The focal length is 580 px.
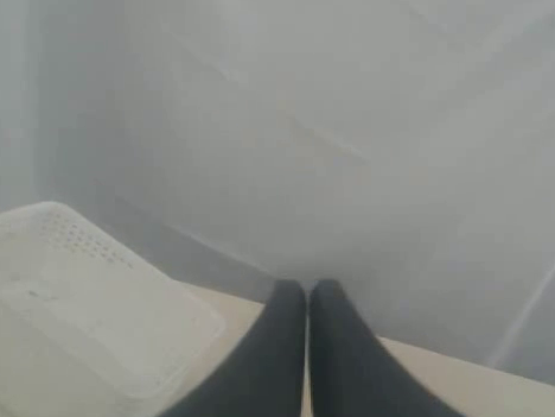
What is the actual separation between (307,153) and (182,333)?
1.600 feet

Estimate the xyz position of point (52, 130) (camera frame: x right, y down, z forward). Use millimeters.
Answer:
(-340, -120, 909)

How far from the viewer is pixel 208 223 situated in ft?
3.51

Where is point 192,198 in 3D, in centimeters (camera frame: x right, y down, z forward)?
(-14.9, -1.7, 103.9)

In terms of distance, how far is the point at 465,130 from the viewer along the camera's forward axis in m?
1.03

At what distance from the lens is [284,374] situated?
0.08 metres

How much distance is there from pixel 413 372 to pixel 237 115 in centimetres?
49.0

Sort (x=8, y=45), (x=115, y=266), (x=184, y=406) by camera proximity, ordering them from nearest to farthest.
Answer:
(x=184, y=406) < (x=115, y=266) < (x=8, y=45)

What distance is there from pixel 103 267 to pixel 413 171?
62.4 cm

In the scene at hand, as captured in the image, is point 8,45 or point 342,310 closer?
point 342,310

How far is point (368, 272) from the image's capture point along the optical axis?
1168mm

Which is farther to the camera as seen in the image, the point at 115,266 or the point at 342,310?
the point at 115,266

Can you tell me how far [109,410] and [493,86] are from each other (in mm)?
815

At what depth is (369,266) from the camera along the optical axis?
1.16 meters

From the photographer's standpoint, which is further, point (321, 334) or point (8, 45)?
point (8, 45)

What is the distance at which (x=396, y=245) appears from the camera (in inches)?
44.98

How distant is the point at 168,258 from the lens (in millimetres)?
1091

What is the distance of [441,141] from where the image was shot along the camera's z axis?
103.8cm

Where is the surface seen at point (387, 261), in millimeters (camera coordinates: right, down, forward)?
(219, 106, 1160)

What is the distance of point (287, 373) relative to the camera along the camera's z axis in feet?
0.27

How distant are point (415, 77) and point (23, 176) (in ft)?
2.13

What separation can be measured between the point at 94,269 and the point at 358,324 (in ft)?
1.90

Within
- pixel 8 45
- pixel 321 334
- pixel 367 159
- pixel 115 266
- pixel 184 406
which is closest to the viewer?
pixel 184 406
